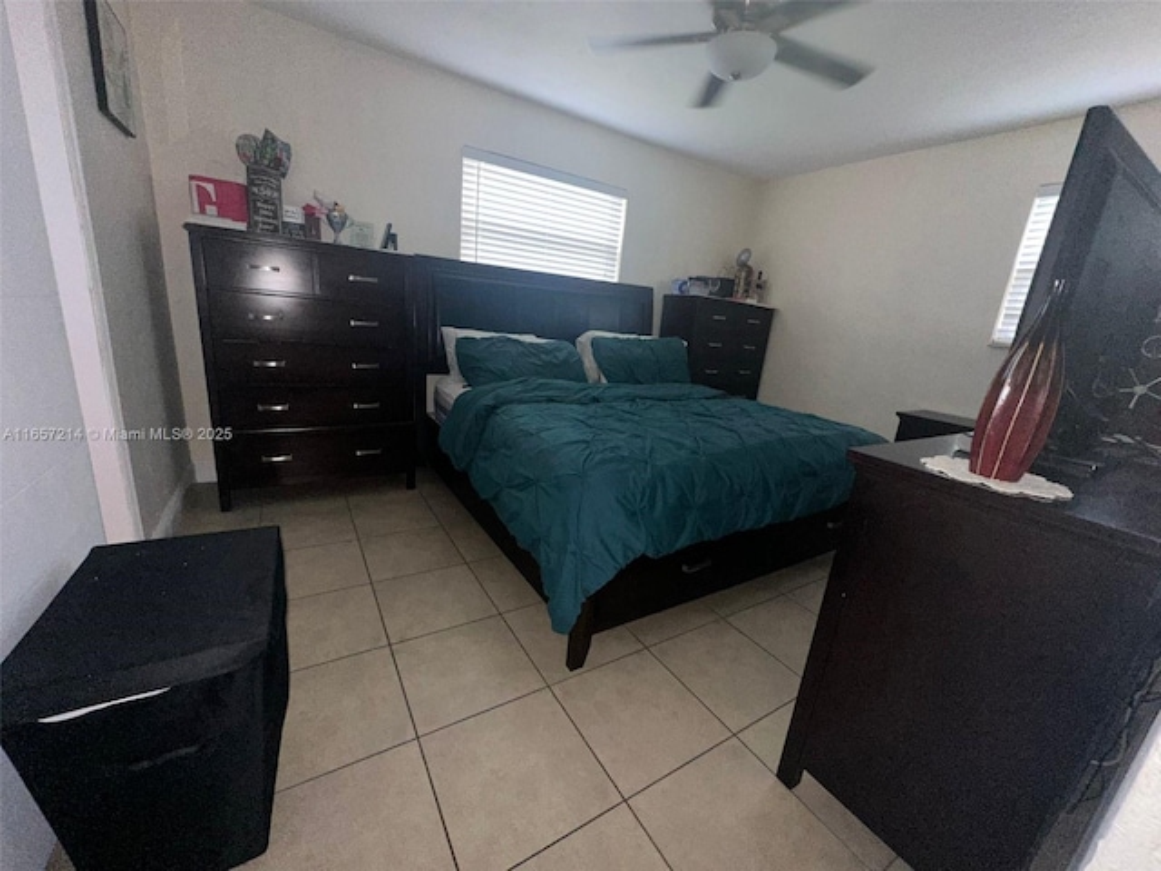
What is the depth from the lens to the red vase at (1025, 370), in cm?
78.1
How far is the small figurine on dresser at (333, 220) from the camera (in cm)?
243.0
